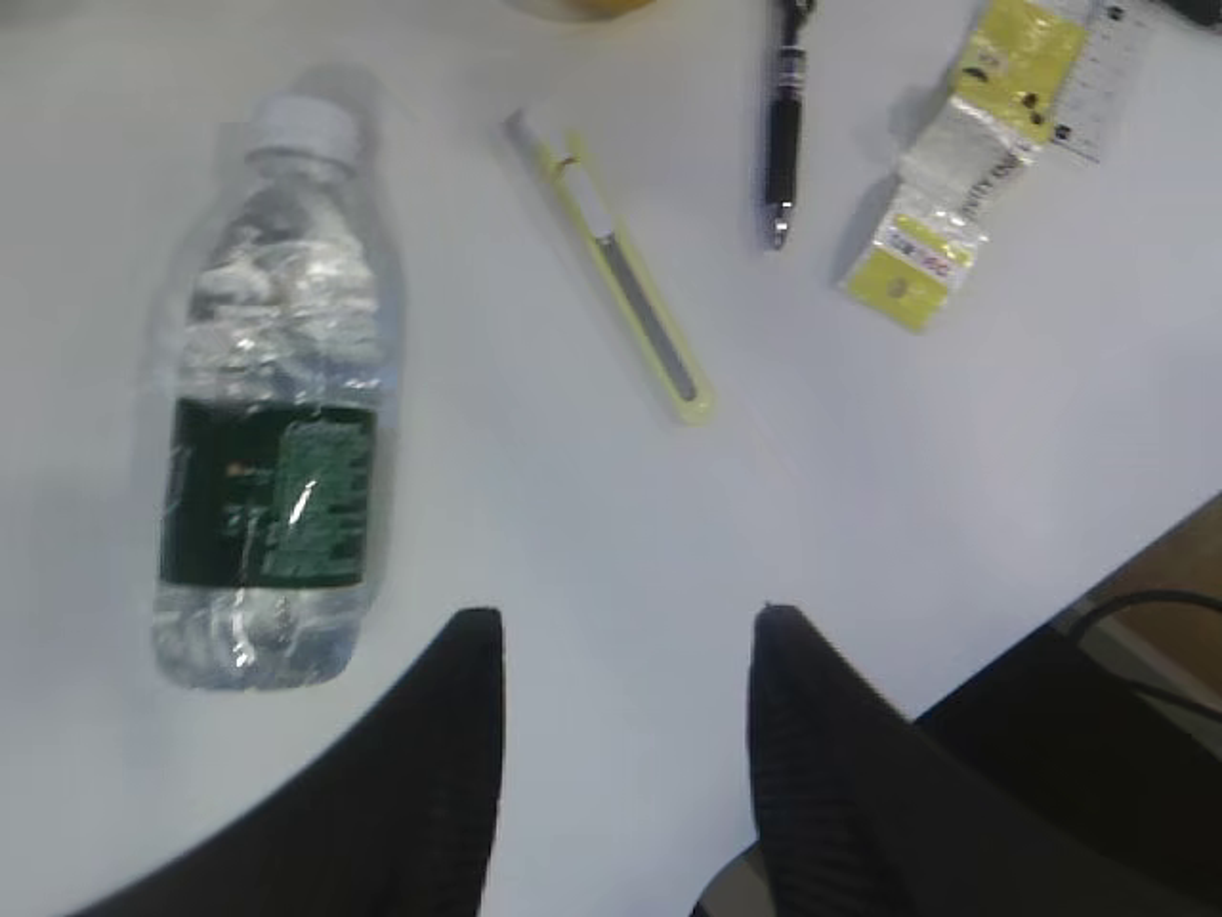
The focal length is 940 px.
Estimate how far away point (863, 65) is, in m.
0.361
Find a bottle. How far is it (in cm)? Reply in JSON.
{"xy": [281, 363], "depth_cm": 27.8}
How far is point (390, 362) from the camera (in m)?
0.335
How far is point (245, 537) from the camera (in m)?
0.268
